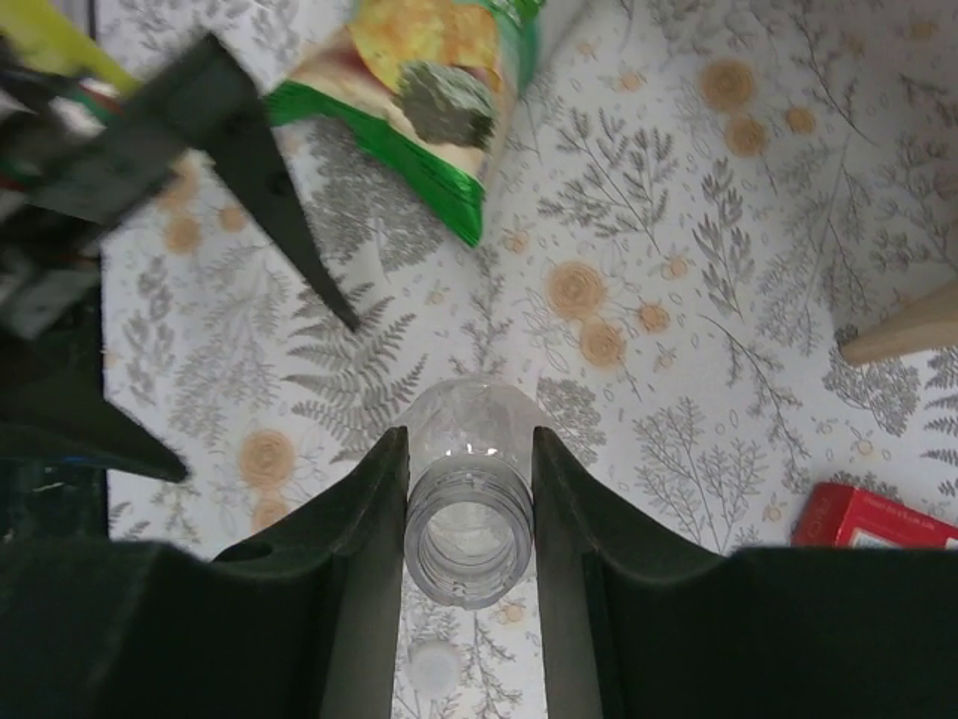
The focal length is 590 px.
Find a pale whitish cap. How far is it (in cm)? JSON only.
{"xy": [434, 659], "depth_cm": 37.2}
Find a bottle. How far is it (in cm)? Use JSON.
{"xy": [470, 426], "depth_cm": 14.9}
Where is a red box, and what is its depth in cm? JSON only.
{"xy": [843, 516], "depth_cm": 32.9}
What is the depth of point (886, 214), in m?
0.388
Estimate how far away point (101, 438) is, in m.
0.203
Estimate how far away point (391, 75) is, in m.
0.332
